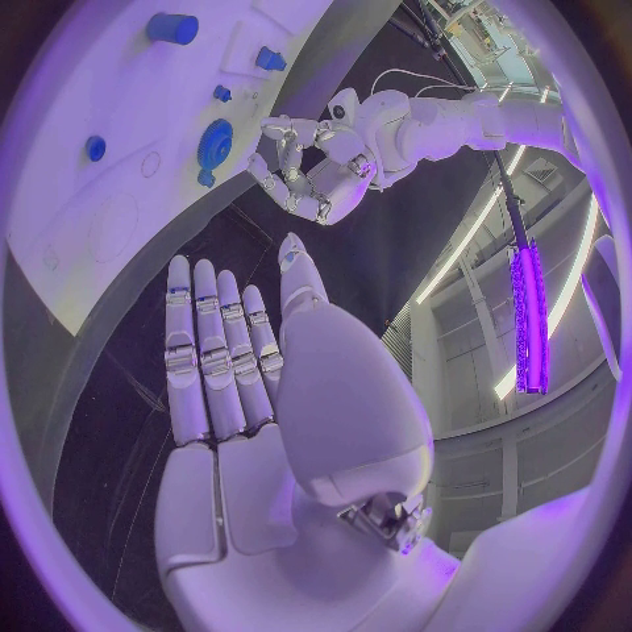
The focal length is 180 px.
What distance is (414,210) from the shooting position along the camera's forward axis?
0.809 m

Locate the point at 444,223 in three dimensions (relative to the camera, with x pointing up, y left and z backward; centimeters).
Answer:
(43.8, -80.1, -82.3)

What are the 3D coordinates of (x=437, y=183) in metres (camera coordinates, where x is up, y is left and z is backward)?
(0.582, -0.707, -0.726)

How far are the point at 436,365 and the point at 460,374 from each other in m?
0.454

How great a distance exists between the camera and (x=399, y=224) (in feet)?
2.804

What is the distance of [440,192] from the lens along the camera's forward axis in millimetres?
745

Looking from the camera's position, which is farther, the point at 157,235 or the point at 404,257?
the point at 404,257

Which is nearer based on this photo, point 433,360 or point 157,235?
point 157,235

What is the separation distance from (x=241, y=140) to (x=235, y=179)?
87mm

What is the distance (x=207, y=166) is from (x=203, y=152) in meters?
0.020

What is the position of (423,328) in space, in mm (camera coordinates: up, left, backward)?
(-140, -1485, -2042)

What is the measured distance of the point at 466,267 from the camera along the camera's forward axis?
181.8 centimetres

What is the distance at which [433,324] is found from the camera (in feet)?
7.790

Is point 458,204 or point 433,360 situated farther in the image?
point 433,360

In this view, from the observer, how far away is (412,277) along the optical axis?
999mm

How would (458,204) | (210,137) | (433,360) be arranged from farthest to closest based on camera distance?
(433,360) > (458,204) > (210,137)

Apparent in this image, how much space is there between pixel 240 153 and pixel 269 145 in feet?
0.419

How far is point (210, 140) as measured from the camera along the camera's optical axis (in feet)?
0.518

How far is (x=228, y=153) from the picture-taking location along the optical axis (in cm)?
19.8

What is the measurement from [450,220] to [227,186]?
1164 millimetres

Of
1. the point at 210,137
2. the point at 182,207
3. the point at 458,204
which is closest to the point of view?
the point at 210,137

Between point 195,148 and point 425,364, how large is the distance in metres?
2.307

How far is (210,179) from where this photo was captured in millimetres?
203
